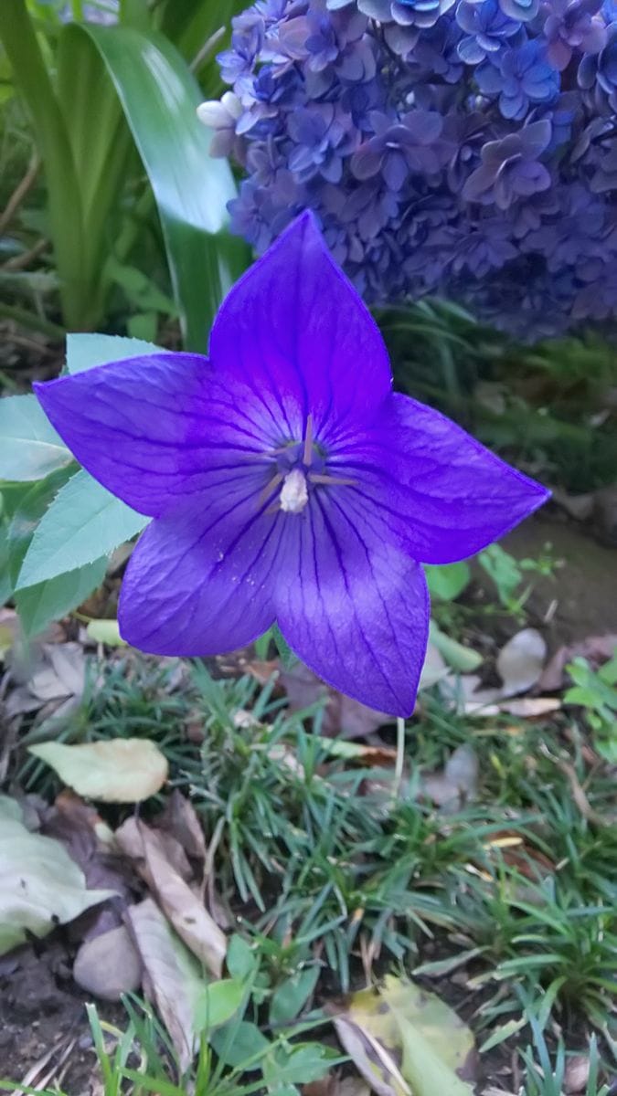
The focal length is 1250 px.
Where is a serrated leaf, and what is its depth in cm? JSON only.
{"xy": [108, 768], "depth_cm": 27.7}
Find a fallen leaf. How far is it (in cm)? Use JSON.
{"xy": [169, 976], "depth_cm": 24.8}
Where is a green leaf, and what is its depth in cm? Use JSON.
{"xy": [175, 169], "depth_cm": 29.3}
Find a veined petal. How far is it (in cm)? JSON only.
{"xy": [153, 426], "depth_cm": 18.4}
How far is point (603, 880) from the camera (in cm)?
28.7
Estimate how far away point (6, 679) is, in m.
0.30
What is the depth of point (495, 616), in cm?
37.5
